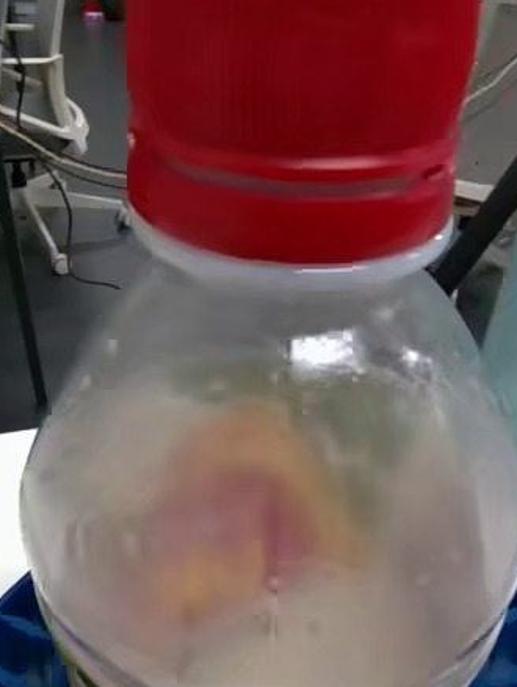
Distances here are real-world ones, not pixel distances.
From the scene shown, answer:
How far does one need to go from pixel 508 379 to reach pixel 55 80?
1875mm

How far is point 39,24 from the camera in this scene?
187.9 cm

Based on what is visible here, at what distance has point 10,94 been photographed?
5.707ft

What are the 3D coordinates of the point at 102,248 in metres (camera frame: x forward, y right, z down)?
(2.143, -0.539, -0.331)

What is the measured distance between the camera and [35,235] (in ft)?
7.130

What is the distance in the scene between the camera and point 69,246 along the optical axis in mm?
2135

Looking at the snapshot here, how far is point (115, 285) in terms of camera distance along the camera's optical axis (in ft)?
6.343

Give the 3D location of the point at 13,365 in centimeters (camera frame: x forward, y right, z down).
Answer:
(160.8, -63.5, 5.7)

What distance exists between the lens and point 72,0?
5.562 m

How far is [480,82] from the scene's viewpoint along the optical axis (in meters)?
1.629

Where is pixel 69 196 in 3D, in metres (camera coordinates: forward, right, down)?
(2.230, -0.679, -0.531)

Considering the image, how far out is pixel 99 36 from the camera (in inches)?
206.06

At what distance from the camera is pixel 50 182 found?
2.203 m
